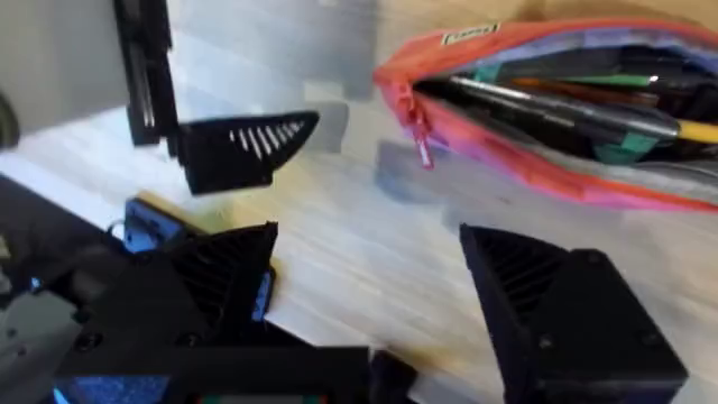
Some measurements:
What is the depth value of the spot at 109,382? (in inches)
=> ~3.9 inches
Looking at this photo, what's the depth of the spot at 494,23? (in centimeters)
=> ~29.1 centimeters
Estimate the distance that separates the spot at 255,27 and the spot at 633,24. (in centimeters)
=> ~28.5 centimeters
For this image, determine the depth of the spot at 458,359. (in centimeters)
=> ~39.4 centimeters
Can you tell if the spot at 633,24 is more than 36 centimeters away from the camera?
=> no
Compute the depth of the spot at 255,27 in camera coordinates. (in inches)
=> ~14.1 inches
